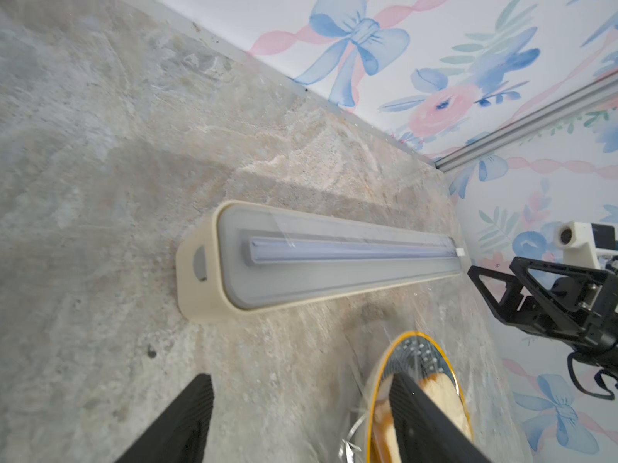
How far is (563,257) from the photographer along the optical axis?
346 millimetres

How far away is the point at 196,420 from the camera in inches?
3.02

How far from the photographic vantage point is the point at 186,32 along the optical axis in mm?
228

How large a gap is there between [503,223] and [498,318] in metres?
0.37

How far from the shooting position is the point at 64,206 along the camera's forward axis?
128 millimetres

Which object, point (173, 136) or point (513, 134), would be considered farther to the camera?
point (513, 134)

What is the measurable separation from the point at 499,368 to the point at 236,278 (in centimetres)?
67.1

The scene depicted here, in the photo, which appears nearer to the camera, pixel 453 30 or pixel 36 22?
pixel 36 22

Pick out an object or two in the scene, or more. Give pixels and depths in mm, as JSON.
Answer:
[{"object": "plate", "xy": [416, 345], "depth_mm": 271}]

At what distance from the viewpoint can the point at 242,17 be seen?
0.827ft

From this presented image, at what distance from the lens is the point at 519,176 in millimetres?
628

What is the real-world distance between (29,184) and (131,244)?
0.05 metres

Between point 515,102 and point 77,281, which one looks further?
point 515,102

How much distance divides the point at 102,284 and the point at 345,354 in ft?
0.64

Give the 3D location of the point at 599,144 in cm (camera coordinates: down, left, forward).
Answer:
(-16.7, -59.1, 54.4)

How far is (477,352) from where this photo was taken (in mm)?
489

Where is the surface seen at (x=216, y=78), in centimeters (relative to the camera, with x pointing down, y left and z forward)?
(-12.3, 8.0, 22.3)

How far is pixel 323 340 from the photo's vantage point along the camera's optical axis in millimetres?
224
